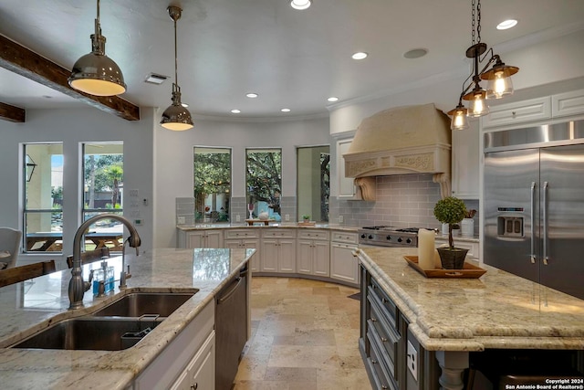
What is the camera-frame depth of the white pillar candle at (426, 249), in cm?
185.9
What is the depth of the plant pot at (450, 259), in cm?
179.6
